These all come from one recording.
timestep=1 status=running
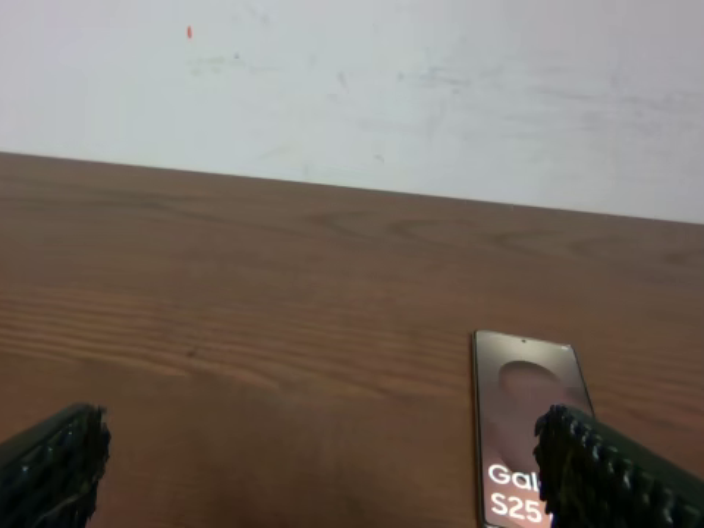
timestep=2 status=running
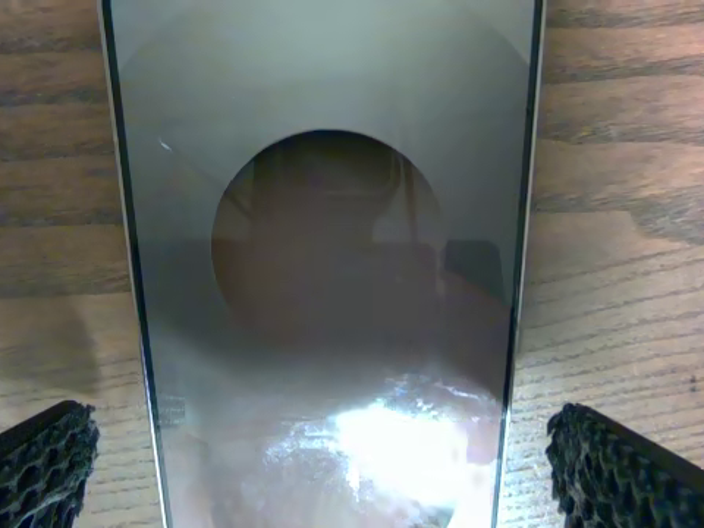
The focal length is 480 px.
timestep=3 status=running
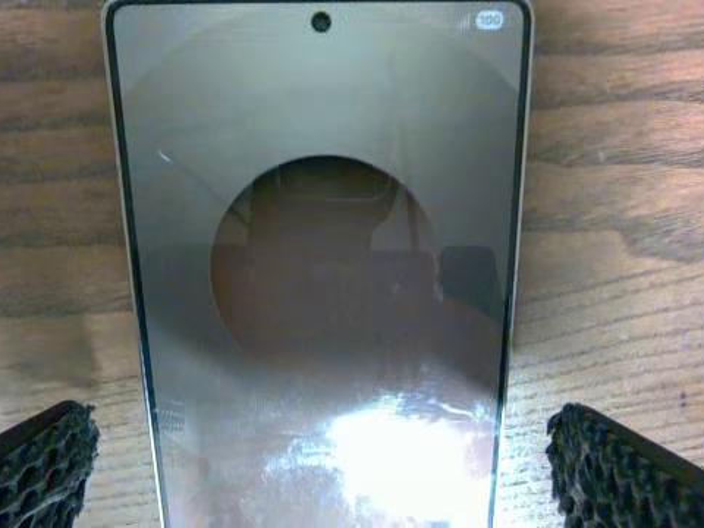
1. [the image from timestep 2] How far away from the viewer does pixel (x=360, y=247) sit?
approx. 9.9 cm
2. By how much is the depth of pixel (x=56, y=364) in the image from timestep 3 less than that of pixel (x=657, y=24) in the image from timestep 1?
42.3 cm
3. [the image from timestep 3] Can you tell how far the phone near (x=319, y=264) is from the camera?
approx. 10.0 cm
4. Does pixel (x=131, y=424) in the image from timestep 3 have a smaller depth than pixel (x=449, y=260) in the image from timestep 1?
yes
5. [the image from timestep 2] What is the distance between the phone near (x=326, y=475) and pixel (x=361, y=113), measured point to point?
approx. 8.1 cm
